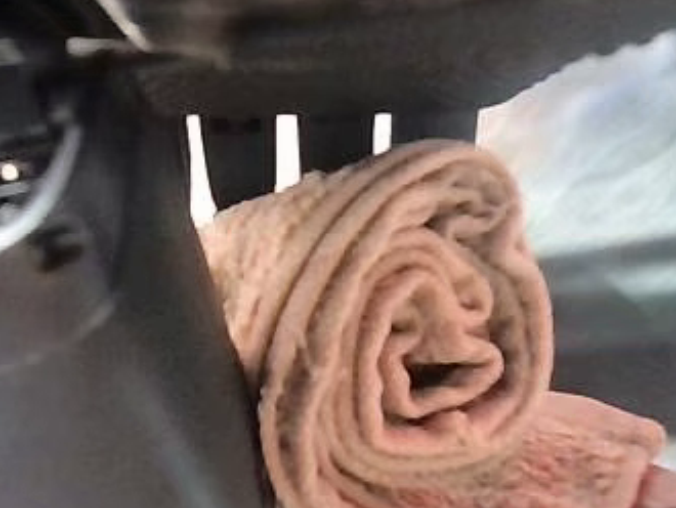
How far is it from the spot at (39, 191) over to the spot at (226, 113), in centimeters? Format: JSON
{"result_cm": 2.5}

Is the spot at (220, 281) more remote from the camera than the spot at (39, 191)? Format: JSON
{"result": true}

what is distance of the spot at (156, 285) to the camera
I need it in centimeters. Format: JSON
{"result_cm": 6.4}

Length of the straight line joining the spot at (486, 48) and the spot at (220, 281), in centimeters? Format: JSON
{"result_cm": 4.4}

